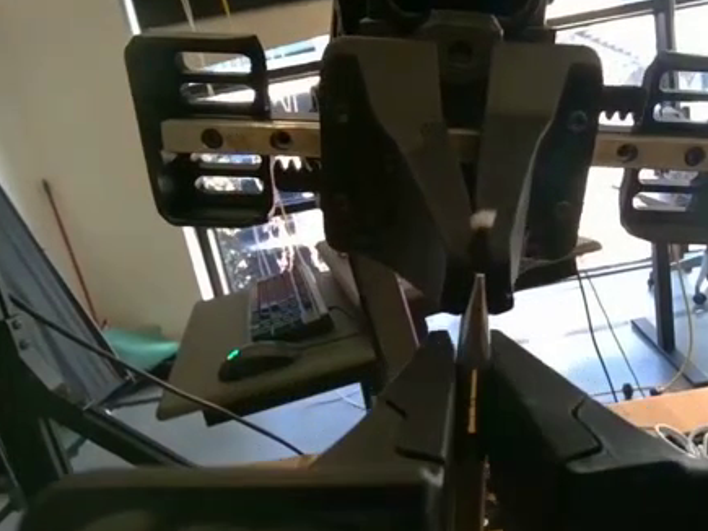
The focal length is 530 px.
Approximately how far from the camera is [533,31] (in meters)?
0.156

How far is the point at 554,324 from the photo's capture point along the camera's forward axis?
2914 millimetres

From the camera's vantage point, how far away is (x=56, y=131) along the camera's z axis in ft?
11.006

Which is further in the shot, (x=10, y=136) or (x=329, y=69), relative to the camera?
(x=10, y=136)

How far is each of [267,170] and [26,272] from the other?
10.420 feet

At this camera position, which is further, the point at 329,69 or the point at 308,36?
the point at 308,36

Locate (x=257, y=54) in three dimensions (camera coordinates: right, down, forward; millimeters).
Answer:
(-27, -61, 155)

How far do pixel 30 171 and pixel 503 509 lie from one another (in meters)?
3.914

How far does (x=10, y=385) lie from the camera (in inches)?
20.38

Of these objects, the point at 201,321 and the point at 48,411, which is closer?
the point at 48,411

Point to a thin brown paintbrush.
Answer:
(464,349)

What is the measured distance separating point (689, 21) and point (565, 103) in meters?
3.686

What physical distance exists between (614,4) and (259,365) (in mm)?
3163

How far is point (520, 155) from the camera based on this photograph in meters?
0.110

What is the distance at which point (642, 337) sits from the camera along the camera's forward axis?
251.1 centimetres

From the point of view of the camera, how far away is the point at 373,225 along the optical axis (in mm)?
150

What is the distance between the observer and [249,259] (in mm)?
3647

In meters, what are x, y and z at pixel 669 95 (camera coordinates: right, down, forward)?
(0.095, -0.051, 0.146)
